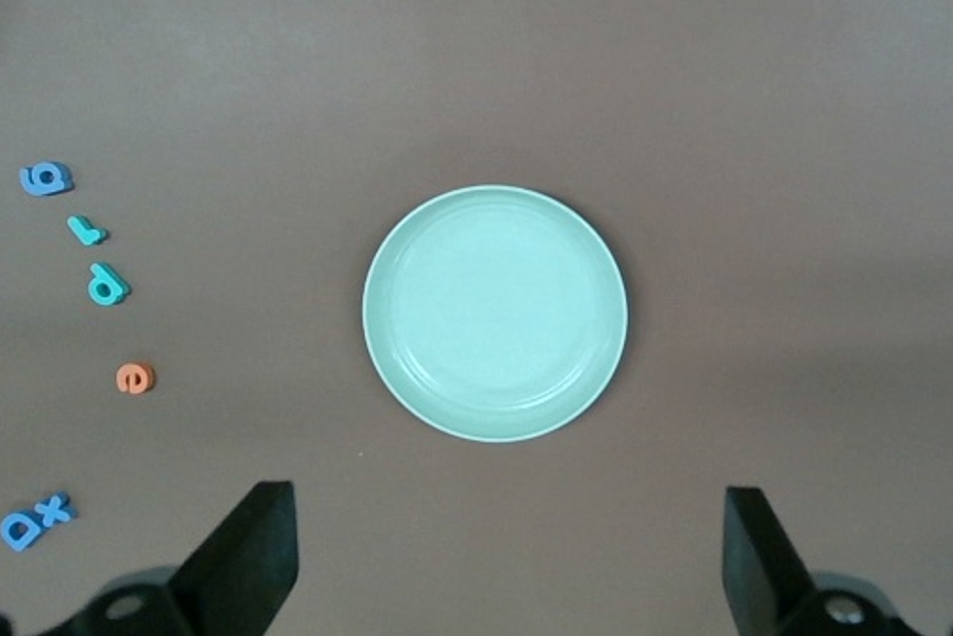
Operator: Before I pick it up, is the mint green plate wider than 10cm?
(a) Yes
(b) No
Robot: a
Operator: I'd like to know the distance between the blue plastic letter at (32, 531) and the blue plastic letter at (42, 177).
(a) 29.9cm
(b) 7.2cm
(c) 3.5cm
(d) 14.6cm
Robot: a
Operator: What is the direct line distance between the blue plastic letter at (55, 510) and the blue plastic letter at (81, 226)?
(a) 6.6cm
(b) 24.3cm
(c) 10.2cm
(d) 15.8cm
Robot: b
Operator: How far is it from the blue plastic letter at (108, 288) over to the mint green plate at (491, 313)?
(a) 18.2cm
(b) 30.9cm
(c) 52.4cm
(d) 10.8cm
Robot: b
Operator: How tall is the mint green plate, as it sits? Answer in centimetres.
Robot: 1.9cm
